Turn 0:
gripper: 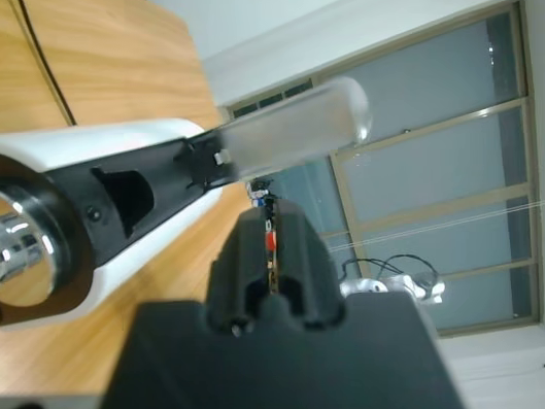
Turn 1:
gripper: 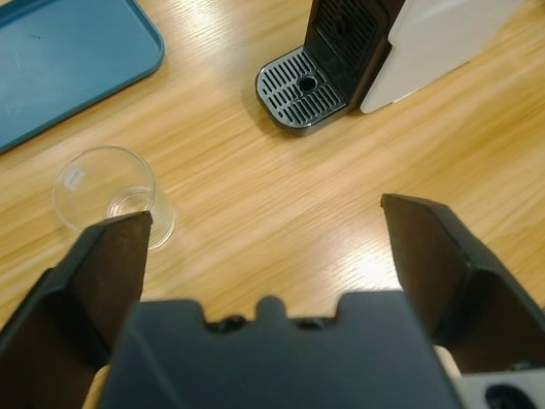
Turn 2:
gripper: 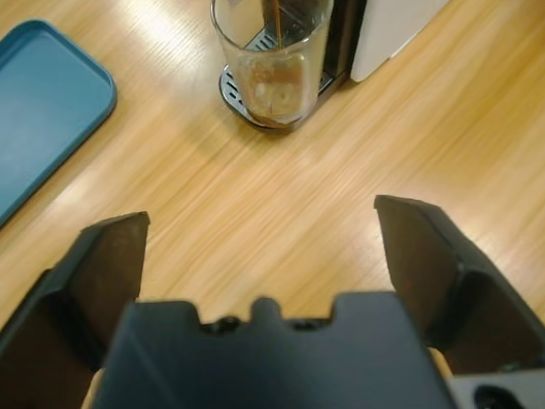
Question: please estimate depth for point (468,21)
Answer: 1.0 ft

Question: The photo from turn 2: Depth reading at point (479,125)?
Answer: 0.9 ft

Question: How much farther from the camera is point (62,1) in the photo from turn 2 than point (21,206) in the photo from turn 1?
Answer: 0.2 ft

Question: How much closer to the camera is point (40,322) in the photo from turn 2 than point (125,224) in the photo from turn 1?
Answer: 0.1 ft

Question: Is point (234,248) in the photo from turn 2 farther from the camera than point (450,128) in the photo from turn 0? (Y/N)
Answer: N

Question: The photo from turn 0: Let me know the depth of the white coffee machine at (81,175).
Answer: 0.5 ft

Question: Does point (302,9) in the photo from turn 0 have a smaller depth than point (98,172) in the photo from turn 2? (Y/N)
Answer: N

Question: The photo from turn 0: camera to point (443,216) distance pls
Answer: 8.3 ft

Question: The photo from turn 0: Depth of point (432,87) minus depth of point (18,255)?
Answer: 7.1 ft

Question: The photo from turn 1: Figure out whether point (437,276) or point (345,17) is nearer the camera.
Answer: point (437,276)

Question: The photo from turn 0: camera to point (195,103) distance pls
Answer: 2.7 ft

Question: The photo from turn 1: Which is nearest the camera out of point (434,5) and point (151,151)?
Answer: point (434,5)

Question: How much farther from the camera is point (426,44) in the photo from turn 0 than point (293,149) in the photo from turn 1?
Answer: 6.2 ft

